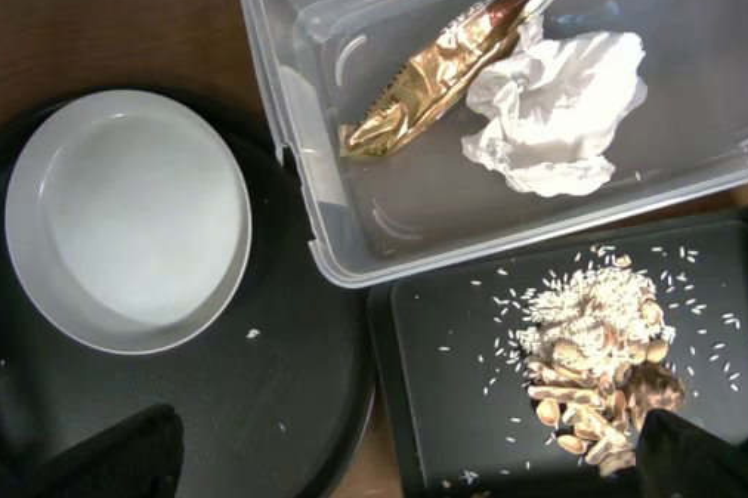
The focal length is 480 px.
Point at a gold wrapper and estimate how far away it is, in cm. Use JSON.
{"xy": [478, 37], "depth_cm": 30.2}
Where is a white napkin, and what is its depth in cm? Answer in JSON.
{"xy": [556, 93], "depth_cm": 27.4}
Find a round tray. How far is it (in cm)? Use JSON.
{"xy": [268, 392], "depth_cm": 35.3}
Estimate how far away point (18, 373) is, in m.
0.372
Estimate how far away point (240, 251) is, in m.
0.342
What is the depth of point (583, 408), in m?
0.323
